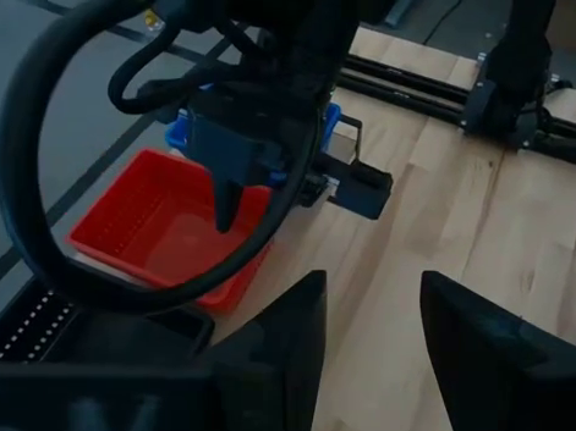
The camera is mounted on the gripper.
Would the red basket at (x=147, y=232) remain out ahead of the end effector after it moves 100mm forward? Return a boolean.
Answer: True
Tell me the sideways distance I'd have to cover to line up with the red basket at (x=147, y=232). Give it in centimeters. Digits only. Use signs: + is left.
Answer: +20.8
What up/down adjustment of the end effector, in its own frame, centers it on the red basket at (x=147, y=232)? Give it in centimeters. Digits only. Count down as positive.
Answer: +8.8
